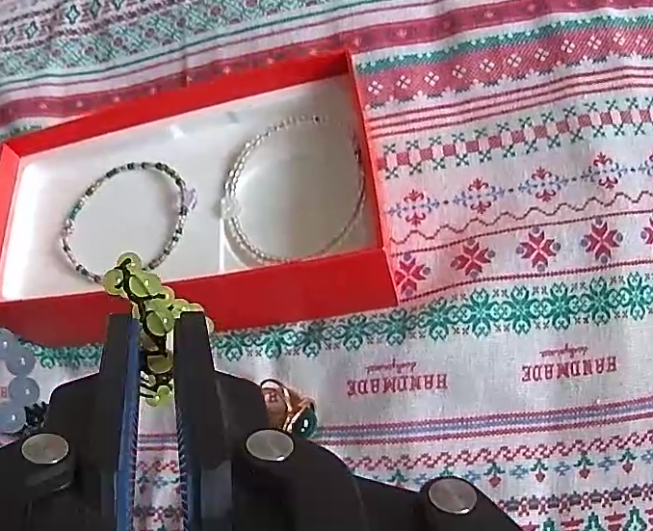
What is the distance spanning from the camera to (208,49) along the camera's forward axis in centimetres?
30.6

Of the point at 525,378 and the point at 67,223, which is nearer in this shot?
the point at 525,378

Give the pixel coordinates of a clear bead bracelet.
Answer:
(294, 202)

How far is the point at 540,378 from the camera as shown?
224 millimetres

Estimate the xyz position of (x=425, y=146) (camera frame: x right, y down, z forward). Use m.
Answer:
(0.048, -0.053, 0.273)

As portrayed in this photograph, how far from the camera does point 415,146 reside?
274 millimetres

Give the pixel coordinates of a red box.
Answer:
(195, 289)

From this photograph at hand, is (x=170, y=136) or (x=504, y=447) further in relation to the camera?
(x=170, y=136)

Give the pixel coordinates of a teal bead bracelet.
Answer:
(125, 217)

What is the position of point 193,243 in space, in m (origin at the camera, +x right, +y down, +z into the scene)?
(-0.055, -0.009, 0.240)

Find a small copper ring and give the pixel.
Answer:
(286, 410)

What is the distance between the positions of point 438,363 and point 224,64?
191 millimetres

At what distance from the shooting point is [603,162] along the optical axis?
243 mm

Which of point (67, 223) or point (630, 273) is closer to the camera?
point (630, 273)

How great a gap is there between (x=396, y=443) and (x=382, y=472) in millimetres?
12

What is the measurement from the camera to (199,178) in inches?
9.89

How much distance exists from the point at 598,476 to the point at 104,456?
0.200 m

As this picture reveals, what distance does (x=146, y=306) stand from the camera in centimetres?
12.5

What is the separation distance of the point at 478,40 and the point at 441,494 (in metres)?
0.248

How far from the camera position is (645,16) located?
0.258 meters

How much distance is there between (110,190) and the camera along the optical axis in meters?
0.259
